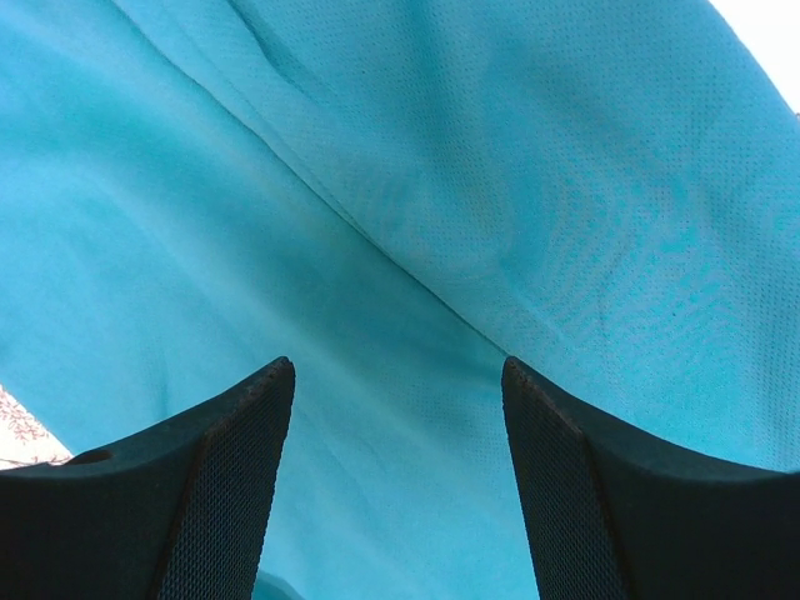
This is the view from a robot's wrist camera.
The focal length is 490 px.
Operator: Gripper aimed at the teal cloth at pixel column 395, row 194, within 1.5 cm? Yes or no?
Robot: No
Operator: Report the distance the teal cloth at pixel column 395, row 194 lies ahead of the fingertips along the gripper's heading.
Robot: About 5.0 cm, forward only.
